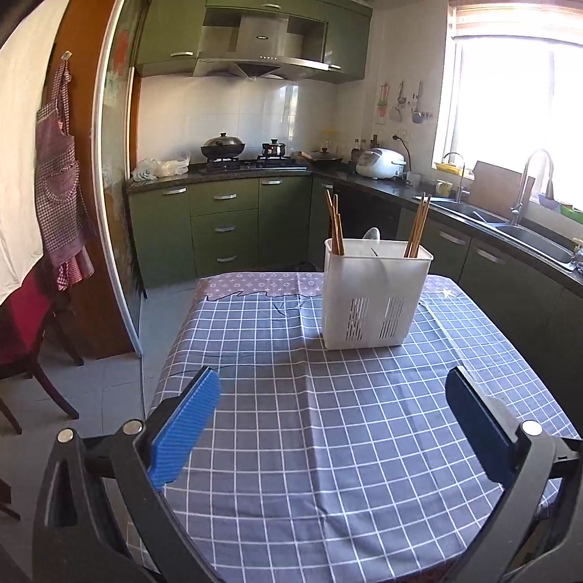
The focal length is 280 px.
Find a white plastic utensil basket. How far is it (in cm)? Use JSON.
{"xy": [372, 288], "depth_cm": 36.3}
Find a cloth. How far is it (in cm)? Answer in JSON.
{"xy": [332, 464], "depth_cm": 25.6}
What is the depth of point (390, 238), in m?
1.339
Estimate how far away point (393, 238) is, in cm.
132.5
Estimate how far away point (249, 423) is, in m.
0.290
